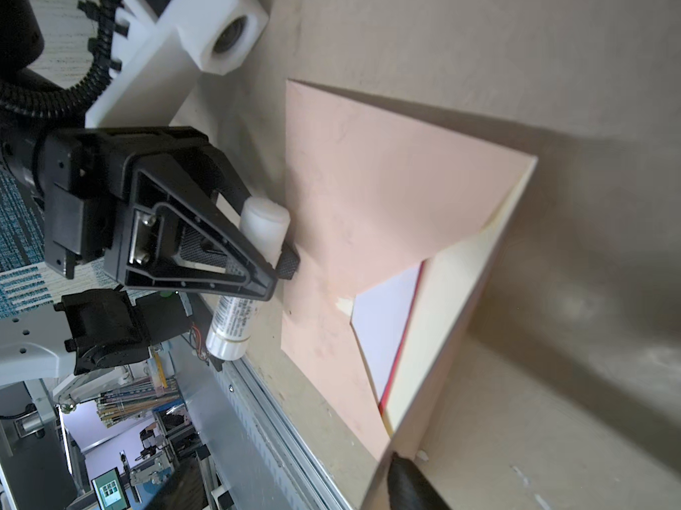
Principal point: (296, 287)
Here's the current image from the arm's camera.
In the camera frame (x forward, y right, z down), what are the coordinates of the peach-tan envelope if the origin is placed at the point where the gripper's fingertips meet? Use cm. (3.7, 2.9, -8.2)
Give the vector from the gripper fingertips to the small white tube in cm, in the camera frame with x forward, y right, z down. (9.7, -3.5, -3.1)
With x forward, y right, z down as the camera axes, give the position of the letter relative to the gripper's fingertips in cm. (5.0, 4.0, -3.5)
